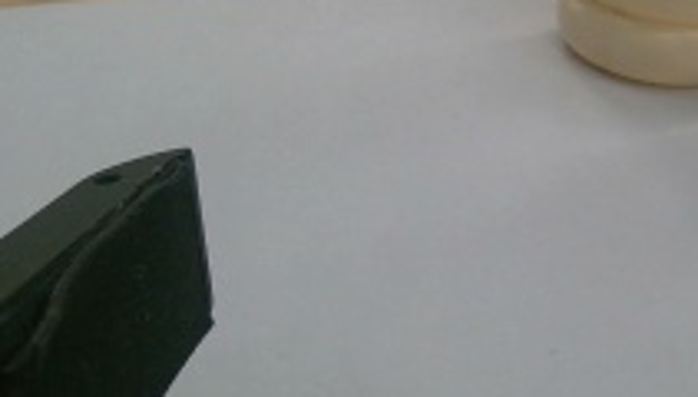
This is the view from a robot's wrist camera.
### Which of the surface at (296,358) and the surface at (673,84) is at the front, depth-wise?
The surface at (296,358) is closer to the camera.

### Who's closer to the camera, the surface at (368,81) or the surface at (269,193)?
Going with the surface at (269,193).

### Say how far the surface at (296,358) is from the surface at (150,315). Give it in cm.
Close to 12.3cm.

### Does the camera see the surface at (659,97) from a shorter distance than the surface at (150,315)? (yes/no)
No

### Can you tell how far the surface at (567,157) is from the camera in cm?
It's 28.1cm away.

